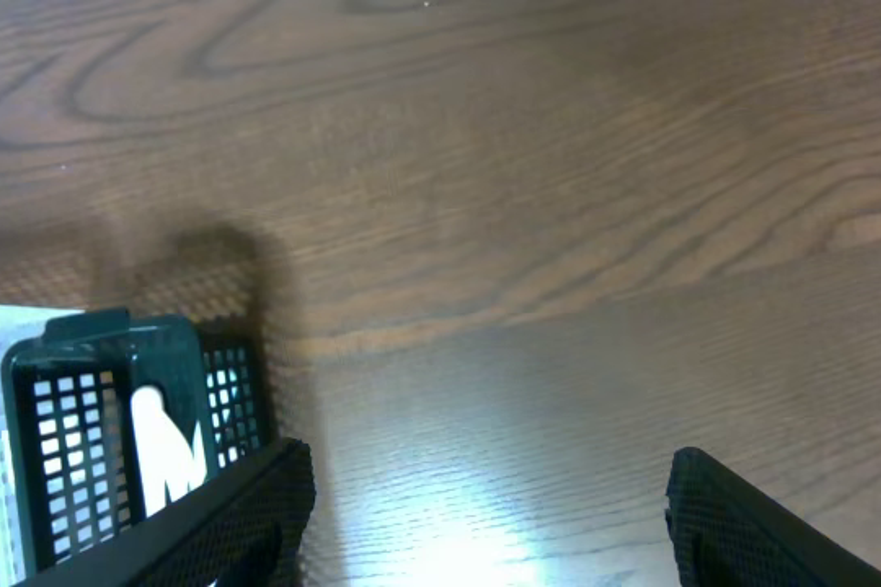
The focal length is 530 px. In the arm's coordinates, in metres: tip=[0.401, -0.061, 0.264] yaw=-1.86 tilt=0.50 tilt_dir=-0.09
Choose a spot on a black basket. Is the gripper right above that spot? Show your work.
Black basket: at (75, 369)
Where the gripper would land: (531, 364)
Error right in the picture ≈ -0.307 m
Error up in the picture ≈ -0.005 m
Picture right, in the arm's axes = (cos(yaw), sin(yaw)) = (cos(-1.86), sin(-1.86)) = (-0.285, -0.958)
Picture up, in the arm's axes = (-sin(yaw), cos(yaw)) = (0.958, -0.285)
Move = error right · picture right + error up · picture up = -0.307 · (-0.285, -0.958) + (-0.005) · (0.958, -0.285) = (0.083, 0.296) m
Goal = tip + move = (0.401, -0.061) + (0.083, 0.296) = (0.484, 0.235) m
Length of the move = √(0.083² + 0.296²) = 0.307 m
Lined up (within 0.02 m)? 0.307 ≥ 0.02, so no
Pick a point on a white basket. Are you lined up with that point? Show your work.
White basket: at (4, 325)
Where the gripper would land: (531, 364)
Error right in the picture ≈ -0.333 m
Error up in the picture ≈ 0.025 m
Picture right, in the arm's axes = (cos(yaw), sin(yaw)) = (cos(-1.86), sin(-1.86)) = (-0.285, -0.958)
Picture up, in the arm's axes = (-sin(yaw), cos(yaw)) = (0.958, -0.285)
Move = error right · picture right + error up · picture up = -0.333 · (-0.285, -0.958) + 0.025 · (0.958, -0.285) = (0.119, 0.312) m
Goal = tip + move = (0.401, -0.061) + (0.119, 0.312) = (0.520, 0.251) m
Length of the move = √(0.119² + 0.312²) = 0.334 m
Lined up (within 0.02 m)? 0.334 ≥ 0.02, so no
